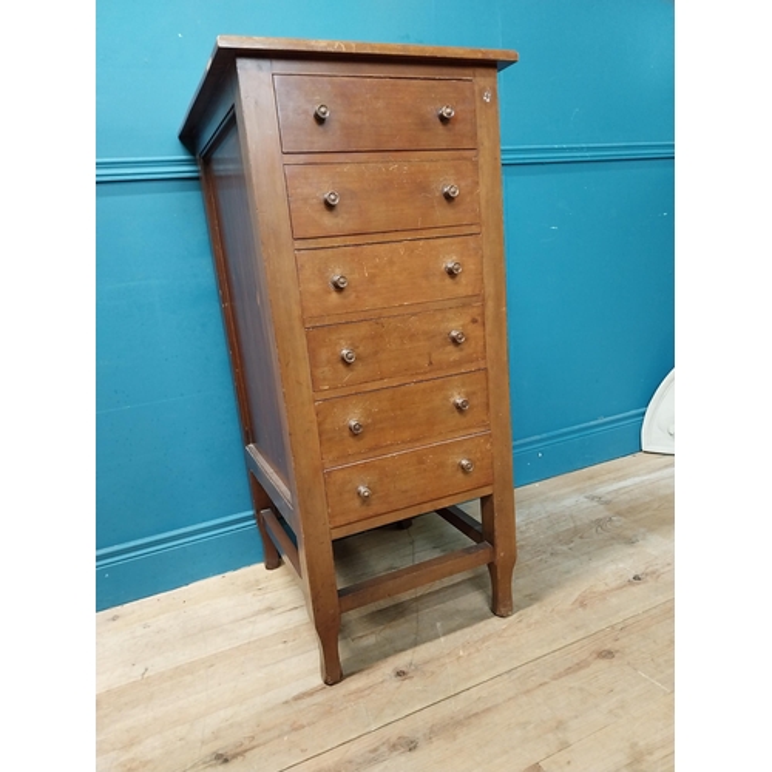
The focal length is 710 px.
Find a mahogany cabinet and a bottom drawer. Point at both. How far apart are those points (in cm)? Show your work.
Mahogany cabinet: pixel (360, 301), depth ≈ 132.7 cm
Bottom drawer: pixel (408, 479), depth ≈ 143.8 cm
Difference across the image ≈ 35.9 cm
Depth difference = 143.8 − 132.7 = 11.1 cm
Total distance = √(difference across the image² + depth difference²) = √(35.9² + 11.1²) = 37.6 cm
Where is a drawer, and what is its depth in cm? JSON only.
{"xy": [374, 113], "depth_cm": 127.6}
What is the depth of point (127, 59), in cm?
158.8
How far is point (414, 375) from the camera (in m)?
1.403
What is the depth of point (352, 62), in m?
1.246
